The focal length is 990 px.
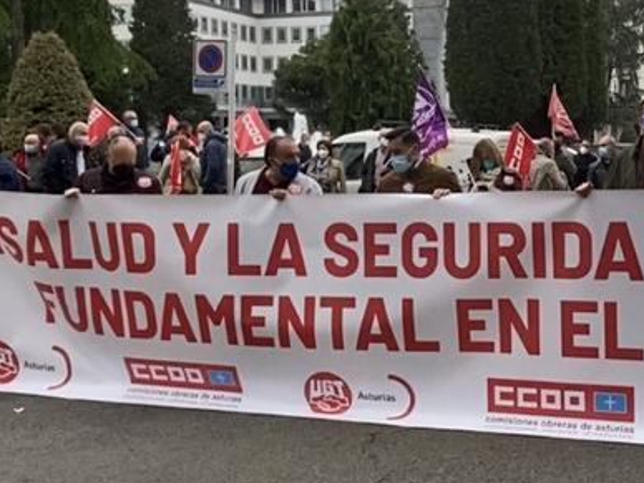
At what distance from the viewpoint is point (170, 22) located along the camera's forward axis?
73740 mm

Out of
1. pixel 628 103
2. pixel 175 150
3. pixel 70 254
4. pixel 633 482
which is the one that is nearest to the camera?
pixel 633 482

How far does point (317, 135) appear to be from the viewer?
18.6m

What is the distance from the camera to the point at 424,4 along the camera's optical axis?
89.4 ft

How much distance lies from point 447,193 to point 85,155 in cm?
596

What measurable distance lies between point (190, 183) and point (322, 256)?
27.2ft

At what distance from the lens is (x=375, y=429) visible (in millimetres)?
5672

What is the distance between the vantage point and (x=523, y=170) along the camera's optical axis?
40.8 feet

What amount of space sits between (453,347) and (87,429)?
2183 mm

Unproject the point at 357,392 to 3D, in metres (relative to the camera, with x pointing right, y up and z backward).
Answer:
(0.23, -0.86, -5.75)

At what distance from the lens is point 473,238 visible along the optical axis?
210 inches

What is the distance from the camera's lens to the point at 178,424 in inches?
238

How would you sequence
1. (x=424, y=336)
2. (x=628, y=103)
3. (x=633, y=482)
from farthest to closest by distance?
(x=628, y=103) > (x=424, y=336) > (x=633, y=482)

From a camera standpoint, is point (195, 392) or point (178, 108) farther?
point (178, 108)

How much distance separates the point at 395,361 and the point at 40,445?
6.47 ft

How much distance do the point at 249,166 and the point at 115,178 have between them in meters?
11.3

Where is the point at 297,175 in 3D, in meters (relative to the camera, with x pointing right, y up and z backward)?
(-0.15, 0.48, -7.27)

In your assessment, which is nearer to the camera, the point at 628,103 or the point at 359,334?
the point at 359,334

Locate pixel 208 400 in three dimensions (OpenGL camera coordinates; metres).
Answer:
(-0.65, -0.95, -6.20)

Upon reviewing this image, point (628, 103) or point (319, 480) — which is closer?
point (319, 480)

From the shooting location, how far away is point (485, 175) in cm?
1193

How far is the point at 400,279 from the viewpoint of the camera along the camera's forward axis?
5552 mm

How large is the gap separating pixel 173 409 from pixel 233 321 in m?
0.72
